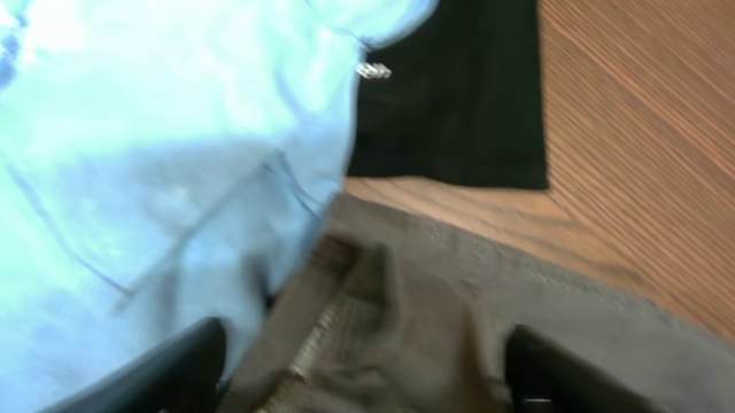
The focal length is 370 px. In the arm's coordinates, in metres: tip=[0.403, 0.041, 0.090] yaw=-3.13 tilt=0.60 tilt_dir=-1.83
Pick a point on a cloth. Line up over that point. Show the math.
Cloth: at (177, 101)
Where the gripper would land: (333, 295)
Gap right in the image: about -0.069 m
Gap up in the image: about 0.084 m
Image right, in the arm's axes = (cos(yaw), sin(yaw)) = (cos(-3.13), sin(-3.13)) = (-1.000, -0.012)
Image up, in the arm's axes = (-sin(yaw), cos(yaw)) = (0.012, -1.000)
Move = gap right * image right + gap up * image up = -0.069 * (-1.000, -0.012) + 0.084 * (0.012, -1.000) = (0.070, -0.083) m
Target = tip + move = (0.403, 0.041) + (0.070, -0.083) = (0.473, -0.042) m
Distance to move = sqrt(0.070^2 + (-0.083)^2) = 0.109 m
Already lined up (within 0.02 m)? 0.109 >= 0.02, so no
